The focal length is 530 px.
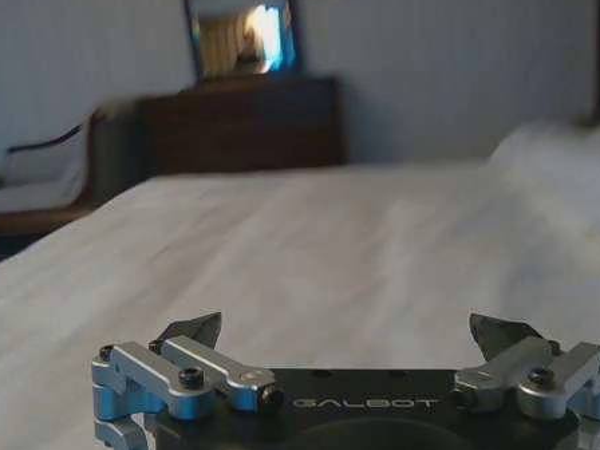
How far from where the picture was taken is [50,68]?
349.5 centimetres

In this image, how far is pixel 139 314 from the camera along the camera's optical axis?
682 millimetres

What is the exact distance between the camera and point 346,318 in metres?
0.598

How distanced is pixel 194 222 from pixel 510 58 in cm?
277.1

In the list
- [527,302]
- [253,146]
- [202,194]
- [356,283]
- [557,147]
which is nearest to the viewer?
[527,302]

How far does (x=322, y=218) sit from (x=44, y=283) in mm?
477

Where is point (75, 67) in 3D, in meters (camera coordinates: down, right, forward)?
(-1.042, -1.481, 3.472)

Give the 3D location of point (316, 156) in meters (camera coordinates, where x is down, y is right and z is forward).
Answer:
(-0.392, 0.096, 2.967)

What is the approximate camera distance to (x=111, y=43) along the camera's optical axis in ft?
11.148

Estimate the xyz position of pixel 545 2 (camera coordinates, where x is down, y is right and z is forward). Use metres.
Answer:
(-1.338, 1.474, 3.015)

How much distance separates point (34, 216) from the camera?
5.495ft

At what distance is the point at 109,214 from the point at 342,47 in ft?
7.774

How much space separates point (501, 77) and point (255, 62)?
60.90 inches

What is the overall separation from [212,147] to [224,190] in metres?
1.756

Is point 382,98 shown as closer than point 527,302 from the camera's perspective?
No

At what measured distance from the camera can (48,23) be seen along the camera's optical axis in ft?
11.182

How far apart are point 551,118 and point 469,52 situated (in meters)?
0.652

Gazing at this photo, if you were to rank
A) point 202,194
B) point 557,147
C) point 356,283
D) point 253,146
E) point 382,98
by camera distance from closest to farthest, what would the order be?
point 356,283 → point 557,147 → point 202,194 → point 253,146 → point 382,98

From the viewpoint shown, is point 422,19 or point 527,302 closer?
point 527,302

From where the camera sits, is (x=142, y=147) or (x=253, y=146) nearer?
(x=253, y=146)

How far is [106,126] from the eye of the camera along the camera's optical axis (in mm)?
2894

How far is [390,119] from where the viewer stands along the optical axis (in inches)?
131.09

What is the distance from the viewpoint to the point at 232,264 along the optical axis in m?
0.819
